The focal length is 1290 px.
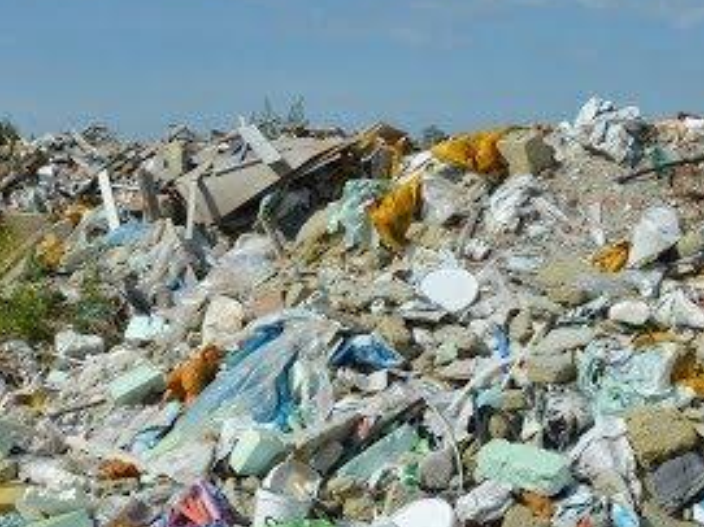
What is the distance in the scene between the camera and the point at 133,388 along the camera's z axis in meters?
8.32

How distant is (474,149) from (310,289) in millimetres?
2135

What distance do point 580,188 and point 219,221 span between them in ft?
10.5

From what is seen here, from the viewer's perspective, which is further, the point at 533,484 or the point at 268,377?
the point at 268,377

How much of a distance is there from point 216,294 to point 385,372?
2850 millimetres

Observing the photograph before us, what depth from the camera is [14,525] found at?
6434 millimetres

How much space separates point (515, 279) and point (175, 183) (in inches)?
183

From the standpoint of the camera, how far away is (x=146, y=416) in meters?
8.03

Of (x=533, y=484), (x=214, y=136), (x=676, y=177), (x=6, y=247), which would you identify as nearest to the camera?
(x=533, y=484)

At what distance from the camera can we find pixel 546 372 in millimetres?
6996

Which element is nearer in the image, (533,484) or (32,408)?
(533,484)

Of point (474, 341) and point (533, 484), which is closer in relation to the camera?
point (533, 484)

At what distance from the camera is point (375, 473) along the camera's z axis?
21.6ft

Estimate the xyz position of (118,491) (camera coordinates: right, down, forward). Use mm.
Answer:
(-1269, 1250, 6954)

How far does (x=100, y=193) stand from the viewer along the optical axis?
13.8 m

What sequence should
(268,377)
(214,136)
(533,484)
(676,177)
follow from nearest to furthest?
(533,484)
(268,377)
(676,177)
(214,136)

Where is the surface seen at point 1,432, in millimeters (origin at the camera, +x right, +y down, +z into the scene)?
(-2112, 1026, 7621)

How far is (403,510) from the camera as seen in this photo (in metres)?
6.16

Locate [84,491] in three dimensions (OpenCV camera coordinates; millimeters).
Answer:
(-1453, 1251, 6935)

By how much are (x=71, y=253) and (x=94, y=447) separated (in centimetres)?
443

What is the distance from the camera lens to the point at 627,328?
746 cm

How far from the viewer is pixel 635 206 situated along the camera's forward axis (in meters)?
9.55

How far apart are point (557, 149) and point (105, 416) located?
444 centimetres
